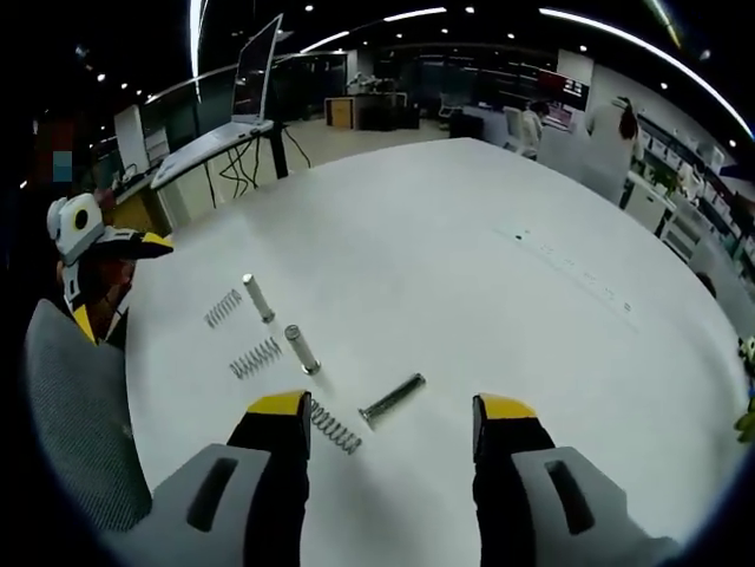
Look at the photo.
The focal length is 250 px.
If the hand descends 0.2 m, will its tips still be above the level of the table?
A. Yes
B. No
B
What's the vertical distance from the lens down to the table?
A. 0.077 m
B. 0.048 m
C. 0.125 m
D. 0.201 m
D
